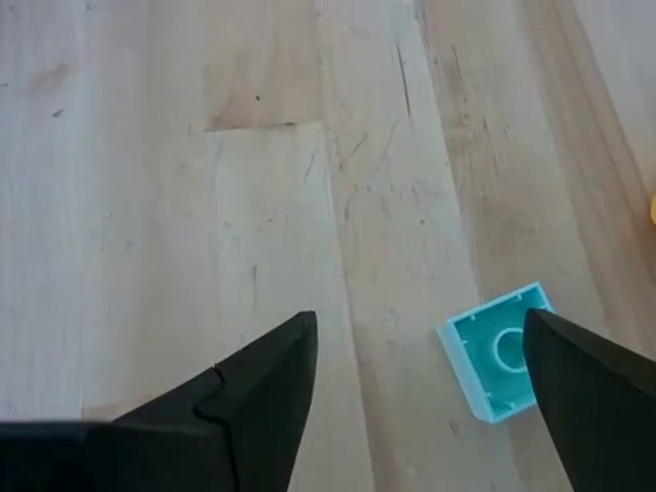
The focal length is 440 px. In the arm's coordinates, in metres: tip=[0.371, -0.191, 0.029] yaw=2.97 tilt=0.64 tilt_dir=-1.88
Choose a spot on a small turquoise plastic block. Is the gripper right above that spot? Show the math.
Small turquoise plastic block: at (481, 335)
Spot straight below the gripper: (401, 341)
Gap right in the picture ≈ 0.021 m
Gap up in the picture ≈ 0.000 m
Picture right, in the arm's axes = (cos(yaw), sin(yaw)) = (cos(2.97), sin(2.97)) = (-0.985, 0.171)
Picture up, in the arm's axes = (-sin(yaw), cos(yaw)) = (-0.171, -0.985)
Move = gap right × picture right + gap up × picture up = 0.021 × (-0.985, 0.171) + 0.000 × (-0.171, -0.985) = (-0.021, 0.004) m
New position = tip + move = (0.371, -0.191) + (-0.021, 0.004) = (0.350, -0.187) m
Distance to move = √((-0.021)² + 0.004²) = 0.021 m
Lined up (within 0.02 m)? 0.021 ≥ 0.02, so no
